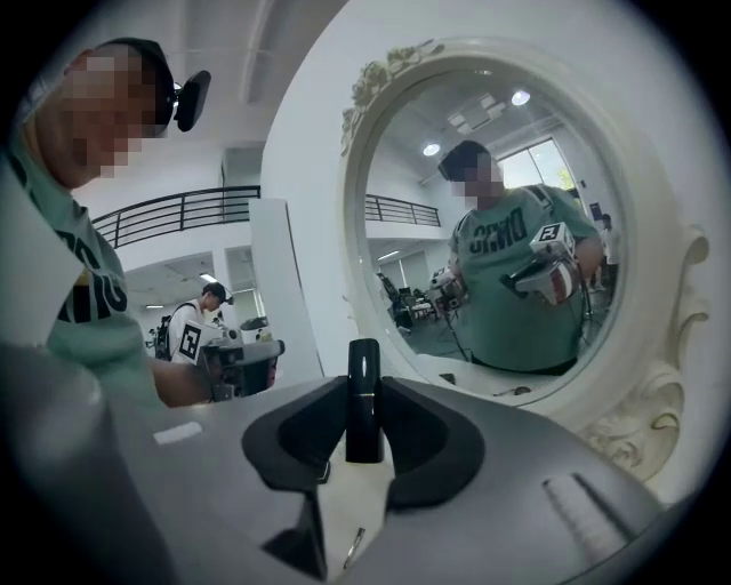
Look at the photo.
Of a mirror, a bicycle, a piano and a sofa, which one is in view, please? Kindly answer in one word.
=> Mirror
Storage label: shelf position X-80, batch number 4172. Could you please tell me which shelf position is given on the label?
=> The shelf position given is X-80.
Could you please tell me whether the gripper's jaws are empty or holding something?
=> The gripper's jaws are holding something.
Looking at this photo, what's the depth of the black lipstick tube seen at (363, 376) (centimetres)? Just the number.
=> 10.8
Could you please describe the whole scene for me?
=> A gripper holds a small, shiny black cylinder in front of an ornate, cream-framed oval mirror. A person in a green T-shirt and a dark cap stands at the left and is also reflected in the mirror. Behind them is a bright white room with a black-railed balcony and another person working in the background.
